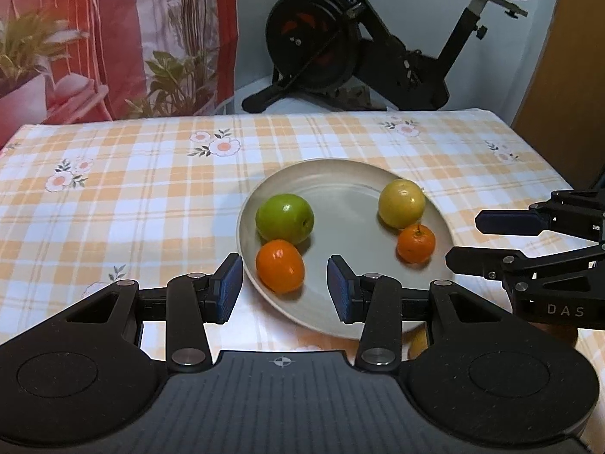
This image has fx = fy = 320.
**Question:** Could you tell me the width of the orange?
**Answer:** 4 centimeters.

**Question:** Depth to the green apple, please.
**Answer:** 25 centimeters.

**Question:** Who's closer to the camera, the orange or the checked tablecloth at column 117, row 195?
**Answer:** The orange.

